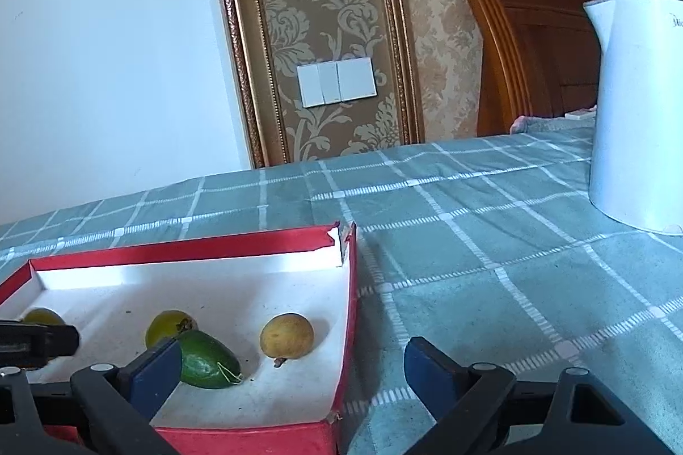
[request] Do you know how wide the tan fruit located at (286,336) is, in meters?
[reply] 0.031 meters
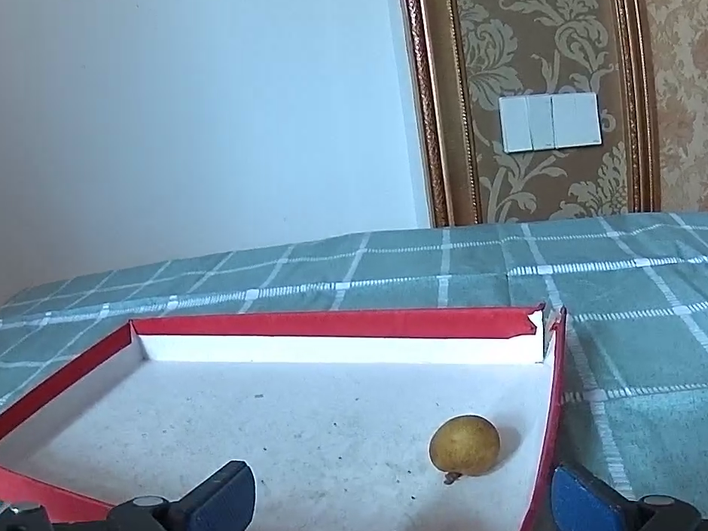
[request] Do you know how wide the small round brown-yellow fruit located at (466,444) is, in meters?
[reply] 0.031 meters
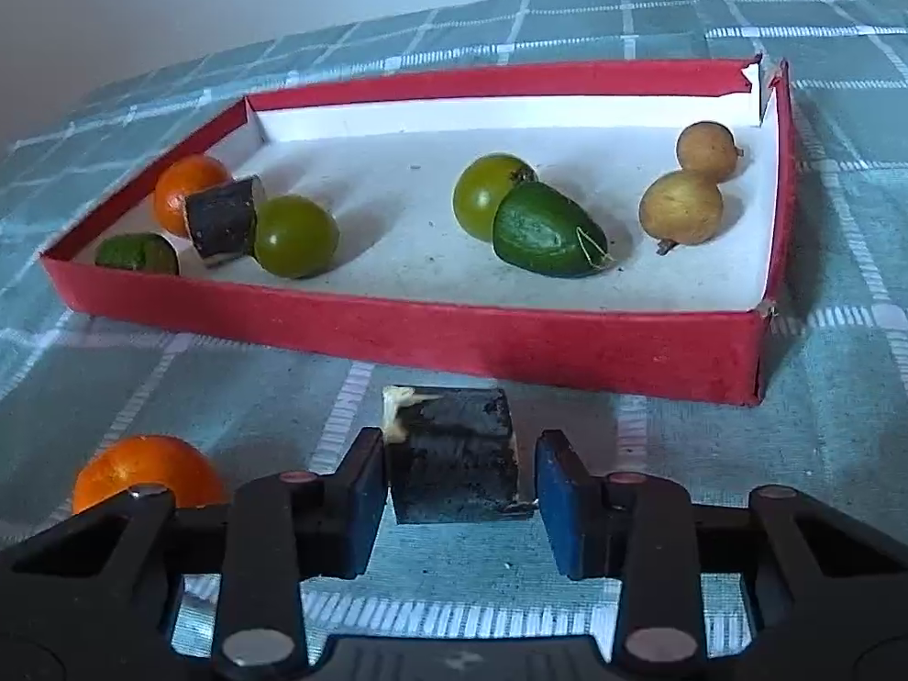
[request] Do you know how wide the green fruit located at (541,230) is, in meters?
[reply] 0.027 meters
